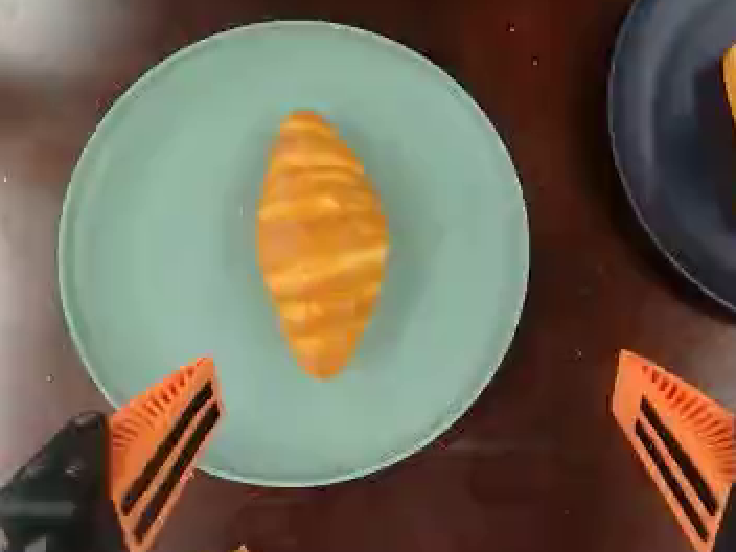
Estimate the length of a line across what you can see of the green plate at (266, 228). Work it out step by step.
Real size ≈ 25.5 cm
Edge pixels: (107, 114), (483, 385)
Size in the image = √((483 - 107)² + (385 - 114)²) = 463 px
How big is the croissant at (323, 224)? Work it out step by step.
Real size ≈ 13.7 cm
Edge pixels: (323, 118), (323, 377)
Size in the image = 377 - 118 = 259 px
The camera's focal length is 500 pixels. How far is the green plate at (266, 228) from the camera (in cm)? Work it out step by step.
Depth = focal length · real size / size in the image = 500 · 25.5 / 463 = 27.5 cm
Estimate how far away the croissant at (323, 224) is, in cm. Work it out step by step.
Depth = focal length · real size / size in the image = 500 · 13.7 / 259 = 26.4 cm
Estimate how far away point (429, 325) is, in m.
0.276
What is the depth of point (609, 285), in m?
0.288
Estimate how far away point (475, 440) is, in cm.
28.2
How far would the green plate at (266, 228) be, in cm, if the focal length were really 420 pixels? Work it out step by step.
Depth = focal length · real size / size in the image = 420 · 25.5 / 463 = 23.1 cm
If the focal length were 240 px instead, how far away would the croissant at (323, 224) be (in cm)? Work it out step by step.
Depth = focal length · real size / size in the image = 240 · 13.7 / 259 = 12.7 cm
